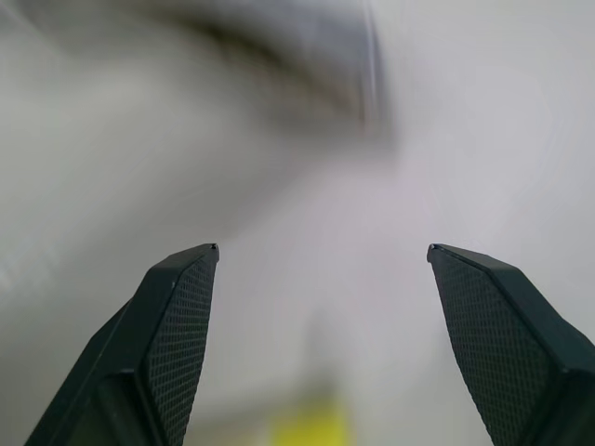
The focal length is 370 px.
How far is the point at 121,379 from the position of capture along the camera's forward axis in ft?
0.186

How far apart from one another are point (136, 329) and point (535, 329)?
68 millimetres

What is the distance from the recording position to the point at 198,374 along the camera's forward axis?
0.278ft

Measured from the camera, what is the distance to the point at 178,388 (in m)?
0.070

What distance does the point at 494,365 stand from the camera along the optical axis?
0.070 meters

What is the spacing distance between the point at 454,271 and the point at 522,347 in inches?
1.09

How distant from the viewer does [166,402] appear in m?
0.065

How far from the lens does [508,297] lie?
0.225 ft

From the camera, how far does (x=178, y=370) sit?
0.229 ft

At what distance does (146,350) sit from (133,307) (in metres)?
0.010

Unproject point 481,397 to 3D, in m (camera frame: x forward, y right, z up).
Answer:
(0.075, 0.039, -0.036)

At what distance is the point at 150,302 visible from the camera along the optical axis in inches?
2.64

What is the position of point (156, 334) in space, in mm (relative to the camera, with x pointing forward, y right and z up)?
(62, -23, -19)

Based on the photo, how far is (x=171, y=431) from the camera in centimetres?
6.7

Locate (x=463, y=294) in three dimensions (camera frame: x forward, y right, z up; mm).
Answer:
(84, 39, -16)
